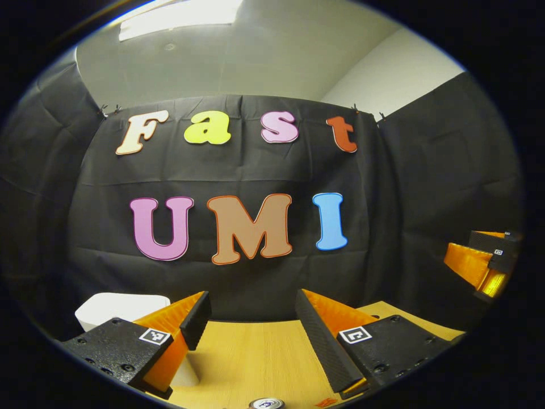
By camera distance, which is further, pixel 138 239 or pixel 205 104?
pixel 205 104

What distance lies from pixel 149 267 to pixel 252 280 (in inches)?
17.42

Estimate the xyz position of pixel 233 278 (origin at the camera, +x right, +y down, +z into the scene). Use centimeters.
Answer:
(-14.8, 33.4, 64.2)

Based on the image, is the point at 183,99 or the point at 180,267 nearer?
the point at 180,267

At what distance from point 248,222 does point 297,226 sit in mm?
201

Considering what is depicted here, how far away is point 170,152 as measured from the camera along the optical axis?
679mm

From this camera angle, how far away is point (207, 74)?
1.342 m

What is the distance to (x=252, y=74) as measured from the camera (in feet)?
4.719

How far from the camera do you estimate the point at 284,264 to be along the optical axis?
69.1cm

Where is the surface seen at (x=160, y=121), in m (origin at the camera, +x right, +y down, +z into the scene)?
(-0.560, -0.492, 0.700)

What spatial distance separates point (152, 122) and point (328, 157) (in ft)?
2.965

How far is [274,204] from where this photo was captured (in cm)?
71.1

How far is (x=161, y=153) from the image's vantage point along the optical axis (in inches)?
26.35

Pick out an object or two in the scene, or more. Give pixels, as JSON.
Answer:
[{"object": "wooden desktop", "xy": [254, 352]}]

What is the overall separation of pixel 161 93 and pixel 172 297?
230.9cm

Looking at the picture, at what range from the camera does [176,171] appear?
66.8 cm

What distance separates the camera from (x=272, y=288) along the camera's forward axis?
666 millimetres
